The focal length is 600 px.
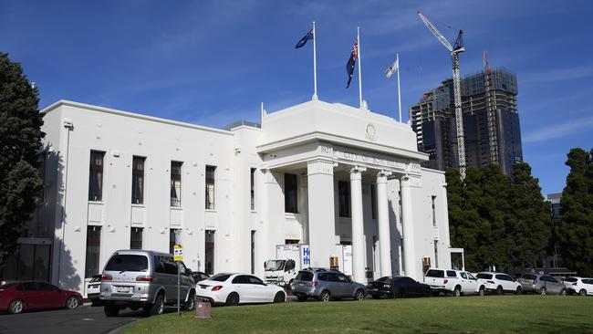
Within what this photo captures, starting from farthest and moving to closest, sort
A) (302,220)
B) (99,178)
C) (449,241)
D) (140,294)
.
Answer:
(449,241) > (302,220) > (99,178) > (140,294)

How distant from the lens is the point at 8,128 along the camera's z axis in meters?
26.6

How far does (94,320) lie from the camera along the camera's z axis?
62.5ft

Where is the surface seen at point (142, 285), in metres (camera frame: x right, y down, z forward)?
(-4.99, 3.84, 19.44)

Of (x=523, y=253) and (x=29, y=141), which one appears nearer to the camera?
(x=29, y=141)

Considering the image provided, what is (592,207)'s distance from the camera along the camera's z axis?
2174 inches

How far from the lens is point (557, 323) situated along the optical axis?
1684 cm

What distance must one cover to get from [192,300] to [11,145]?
11.7 meters

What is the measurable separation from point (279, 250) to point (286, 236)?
3.20 metres

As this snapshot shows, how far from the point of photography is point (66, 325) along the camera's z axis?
17703mm

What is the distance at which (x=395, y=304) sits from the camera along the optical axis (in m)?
24.6

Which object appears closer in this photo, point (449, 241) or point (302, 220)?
point (302, 220)

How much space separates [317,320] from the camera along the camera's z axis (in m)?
17.0

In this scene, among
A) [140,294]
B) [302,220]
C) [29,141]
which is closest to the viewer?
[140,294]

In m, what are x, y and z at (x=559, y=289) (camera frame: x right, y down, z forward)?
(19.50, 9.09, 44.34)

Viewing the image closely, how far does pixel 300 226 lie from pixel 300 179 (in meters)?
3.62

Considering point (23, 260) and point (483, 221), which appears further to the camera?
point (483, 221)

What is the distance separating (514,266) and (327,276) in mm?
37216

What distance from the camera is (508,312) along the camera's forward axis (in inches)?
811

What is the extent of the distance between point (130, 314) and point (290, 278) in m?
17.1

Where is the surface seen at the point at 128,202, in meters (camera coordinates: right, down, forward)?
(-9.92, 2.07, 35.28)

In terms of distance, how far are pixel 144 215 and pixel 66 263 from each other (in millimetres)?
5673

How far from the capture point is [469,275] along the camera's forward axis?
3800 cm
